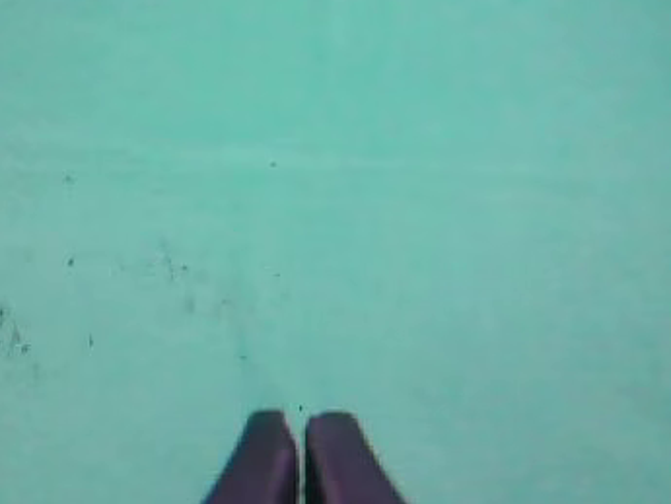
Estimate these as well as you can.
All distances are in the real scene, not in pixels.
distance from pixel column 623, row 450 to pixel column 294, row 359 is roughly 10.1 cm
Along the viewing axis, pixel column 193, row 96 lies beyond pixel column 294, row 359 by 12.4 cm.
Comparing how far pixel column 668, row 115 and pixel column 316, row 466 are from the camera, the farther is pixel column 668, row 115.
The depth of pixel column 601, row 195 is 36.8 cm.
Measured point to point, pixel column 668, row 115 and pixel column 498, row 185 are 8.9 cm apart.
